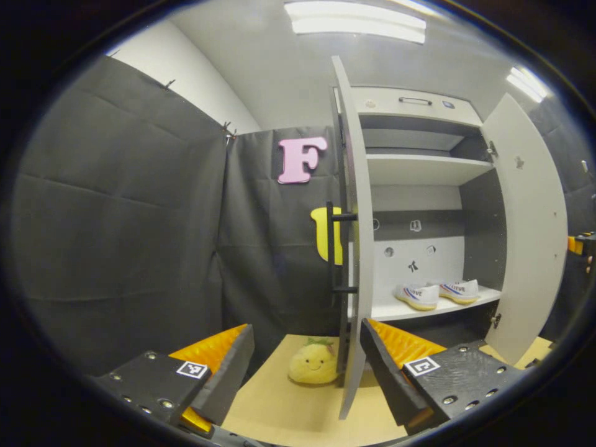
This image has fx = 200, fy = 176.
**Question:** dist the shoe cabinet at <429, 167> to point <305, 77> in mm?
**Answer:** About 2162 millimetres

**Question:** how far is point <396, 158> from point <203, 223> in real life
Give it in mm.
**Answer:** About 920 millimetres

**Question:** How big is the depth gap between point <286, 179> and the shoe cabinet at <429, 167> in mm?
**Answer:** About 586 millimetres

